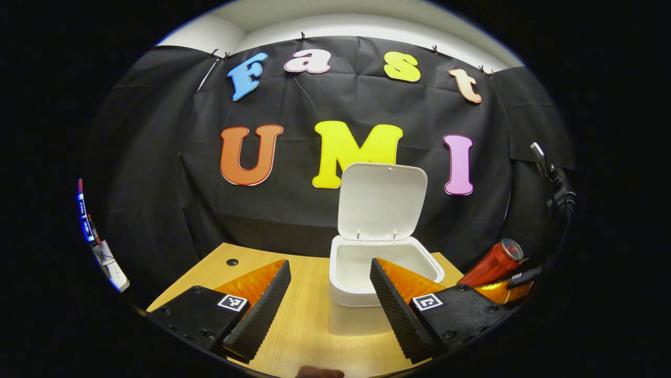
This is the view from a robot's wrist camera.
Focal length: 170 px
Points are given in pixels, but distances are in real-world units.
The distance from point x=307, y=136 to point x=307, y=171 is 15.5 cm.
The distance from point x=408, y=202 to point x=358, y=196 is 10.8 cm.
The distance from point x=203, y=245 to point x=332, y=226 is 68.1 cm.
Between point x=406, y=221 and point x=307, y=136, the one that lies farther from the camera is point x=307, y=136.
